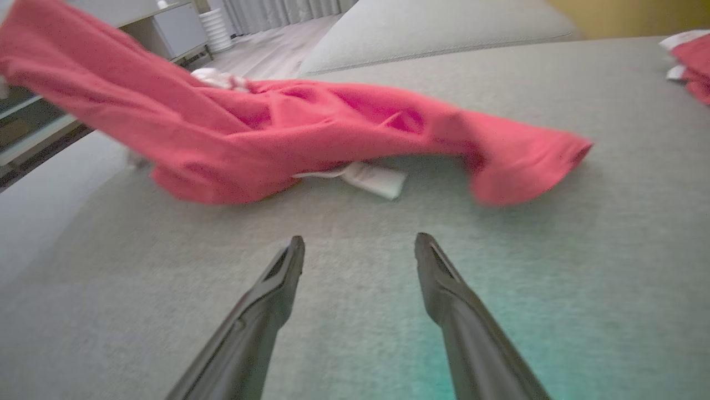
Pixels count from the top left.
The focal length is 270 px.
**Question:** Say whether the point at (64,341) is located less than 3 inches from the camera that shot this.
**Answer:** No

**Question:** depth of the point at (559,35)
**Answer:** 43.6 centimetres

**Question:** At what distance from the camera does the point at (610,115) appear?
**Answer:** 17.1 centimetres

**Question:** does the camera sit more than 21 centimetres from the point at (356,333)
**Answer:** No

